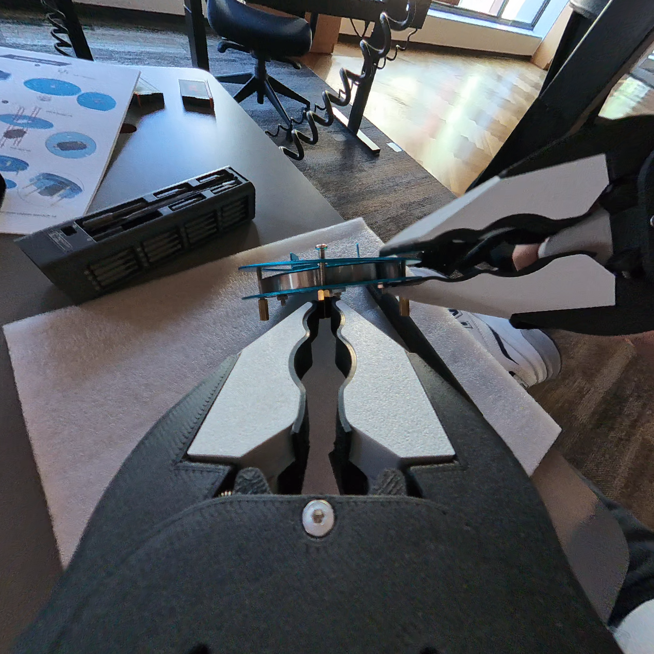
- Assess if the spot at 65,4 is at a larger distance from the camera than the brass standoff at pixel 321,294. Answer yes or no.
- Yes
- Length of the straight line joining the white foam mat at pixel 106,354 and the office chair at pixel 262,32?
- 187.3 centimetres
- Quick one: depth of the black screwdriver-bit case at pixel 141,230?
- 19.9 centimetres
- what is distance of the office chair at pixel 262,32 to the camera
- 134.3 centimetres
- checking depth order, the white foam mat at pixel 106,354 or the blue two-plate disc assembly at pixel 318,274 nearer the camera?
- The blue two-plate disc assembly
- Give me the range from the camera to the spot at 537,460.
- 21.0 centimetres
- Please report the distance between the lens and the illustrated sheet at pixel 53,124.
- 28.0 centimetres
